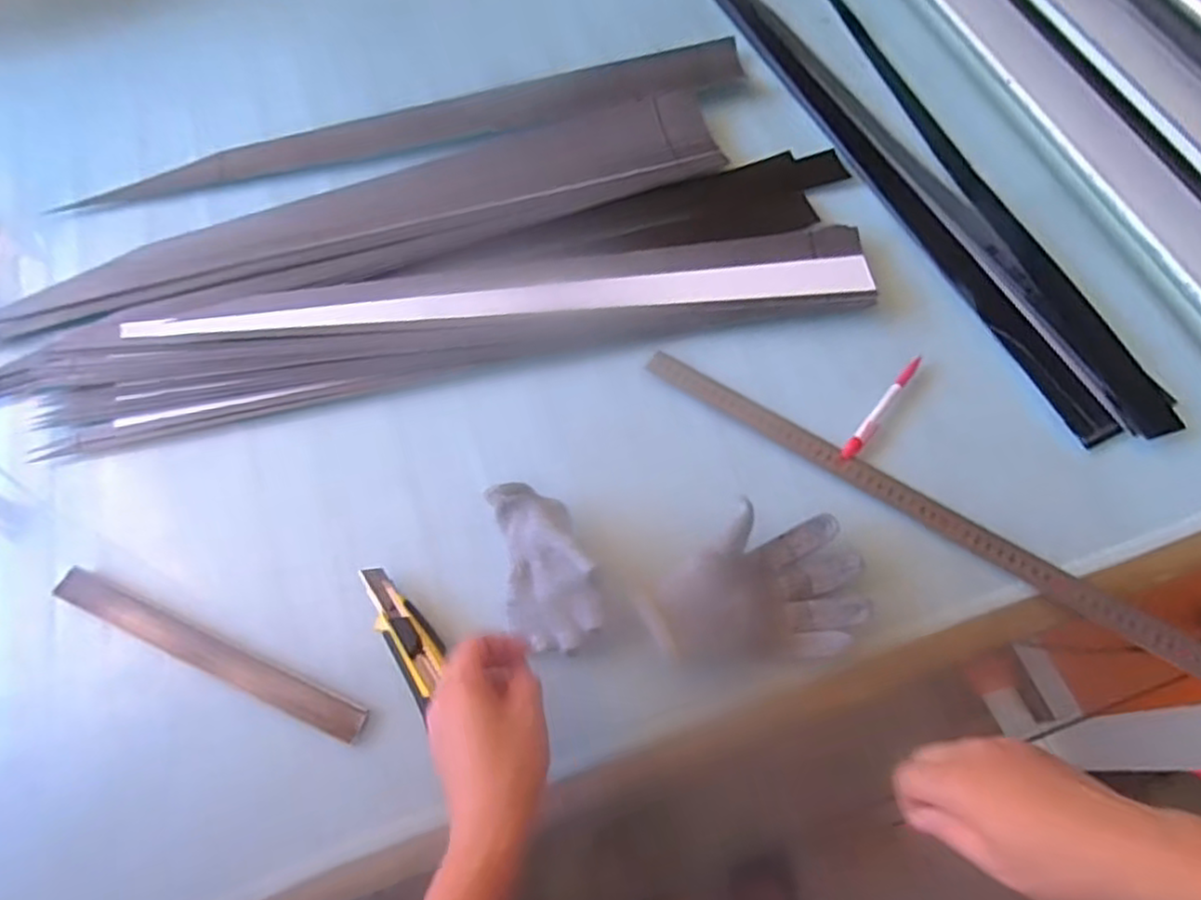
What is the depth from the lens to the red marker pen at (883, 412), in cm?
64.1
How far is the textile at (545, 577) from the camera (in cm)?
56.5
